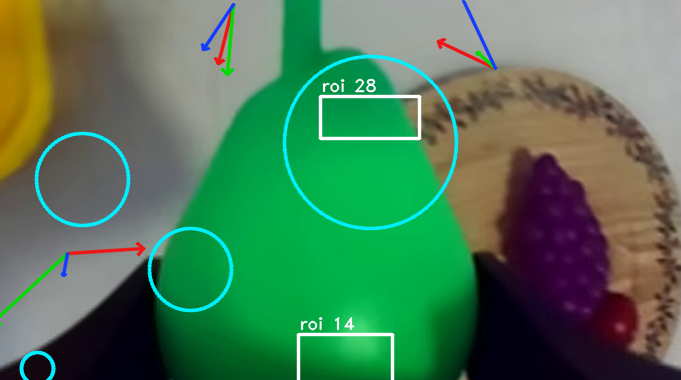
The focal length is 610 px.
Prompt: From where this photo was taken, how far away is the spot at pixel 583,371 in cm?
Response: From where the picture was taken, the spot at pixel 583,371 is about 8.0 cm away.

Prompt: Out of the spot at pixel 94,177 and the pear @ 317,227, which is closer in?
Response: Of the spot at pixel 94,177 and the pear @ 317,227, the lower depth value goes to the pear @ 317,227.

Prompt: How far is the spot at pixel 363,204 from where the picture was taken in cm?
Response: Measured from the camera, the spot at pixel 363,204 is 11.3 cm away.

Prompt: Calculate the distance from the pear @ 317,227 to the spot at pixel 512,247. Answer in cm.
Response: The Euclidean distance from the pear @ 317,227 to the spot at pixel 512,247 measures 34.1 cm.

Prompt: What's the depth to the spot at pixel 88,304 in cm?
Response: The camera's distance to the spot at pixel 88,304 comes out to 38.9 cm.

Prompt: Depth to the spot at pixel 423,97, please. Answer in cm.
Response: The range from the camera to the spot at pixel 423,97 is 40.7 cm.

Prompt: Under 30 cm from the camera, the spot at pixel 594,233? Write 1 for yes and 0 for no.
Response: 0

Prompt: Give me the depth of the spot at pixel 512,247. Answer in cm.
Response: The camera is separated from the spot at pixel 512,247 by 42.2 cm.

